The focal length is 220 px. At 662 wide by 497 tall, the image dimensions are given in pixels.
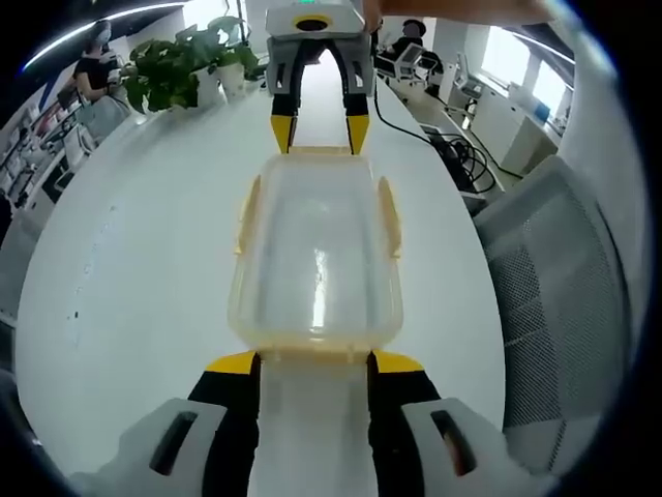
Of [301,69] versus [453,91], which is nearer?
[301,69]

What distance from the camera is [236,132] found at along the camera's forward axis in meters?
0.362

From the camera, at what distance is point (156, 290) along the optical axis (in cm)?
19.8

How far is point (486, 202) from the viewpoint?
40.0 centimetres

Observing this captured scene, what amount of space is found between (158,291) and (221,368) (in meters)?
0.185

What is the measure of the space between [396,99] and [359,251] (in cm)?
52.7

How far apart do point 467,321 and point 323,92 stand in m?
0.591

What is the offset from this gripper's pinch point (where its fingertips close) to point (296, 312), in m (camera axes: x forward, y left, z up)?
(0.043, 0.020, 0.003)

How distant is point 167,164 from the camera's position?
322 millimetres

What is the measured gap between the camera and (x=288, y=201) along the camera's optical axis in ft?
0.682

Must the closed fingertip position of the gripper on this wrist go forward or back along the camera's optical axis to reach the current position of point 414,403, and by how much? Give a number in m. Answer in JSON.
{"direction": "back", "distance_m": 0.063}

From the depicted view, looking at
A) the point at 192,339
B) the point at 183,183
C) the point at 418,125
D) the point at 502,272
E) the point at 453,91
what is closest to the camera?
the point at 192,339

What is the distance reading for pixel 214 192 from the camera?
0.899 ft

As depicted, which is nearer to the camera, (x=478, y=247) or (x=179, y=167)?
(x=478, y=247)

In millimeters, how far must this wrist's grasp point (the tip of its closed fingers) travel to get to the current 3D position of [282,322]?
50

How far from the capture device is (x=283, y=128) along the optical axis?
0.185 meters

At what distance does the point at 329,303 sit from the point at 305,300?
1.9cm

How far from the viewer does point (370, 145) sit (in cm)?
33.3

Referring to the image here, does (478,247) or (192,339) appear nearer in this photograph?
(192,339)

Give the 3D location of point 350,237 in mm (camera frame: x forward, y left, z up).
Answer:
(192, -22, 12)

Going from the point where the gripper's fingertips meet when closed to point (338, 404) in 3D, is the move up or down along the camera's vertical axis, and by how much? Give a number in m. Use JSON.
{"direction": "down", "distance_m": 0.079}

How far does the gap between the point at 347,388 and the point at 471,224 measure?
0.257 meters

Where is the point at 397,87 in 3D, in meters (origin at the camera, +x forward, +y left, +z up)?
(2.527, -1.111, 2.506)

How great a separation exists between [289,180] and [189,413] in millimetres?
213

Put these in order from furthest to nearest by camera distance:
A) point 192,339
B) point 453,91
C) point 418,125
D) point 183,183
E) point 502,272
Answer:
point 453,91, point 418,125, point 183,183, point 502,272, point 192,339

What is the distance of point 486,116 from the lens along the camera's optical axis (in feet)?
5.522

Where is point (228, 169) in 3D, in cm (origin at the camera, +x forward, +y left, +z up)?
(30.0, 15.0, 12.7)
